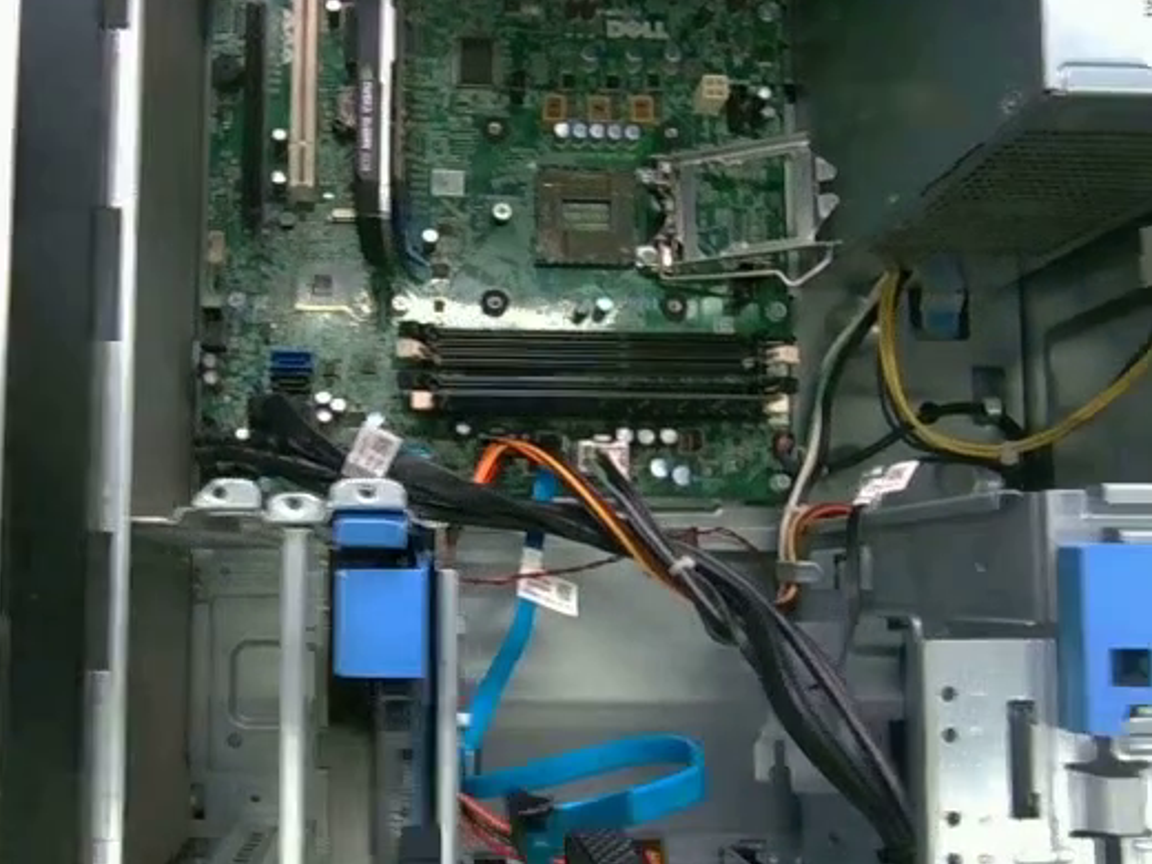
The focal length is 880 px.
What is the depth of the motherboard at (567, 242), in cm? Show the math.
Physical size ≈ 23.4 cm
Endpoints: (203, 239), (788, 245)
Size in pixels = √((788 - 203)² + (245 - 239)²) = 585 px
Depth = focal length · physical size / size in pixels = 880 · 23.4 / 585 = 35.2 cm
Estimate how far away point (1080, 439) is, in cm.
33.5
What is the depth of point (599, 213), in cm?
36.6
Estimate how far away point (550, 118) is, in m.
0.361
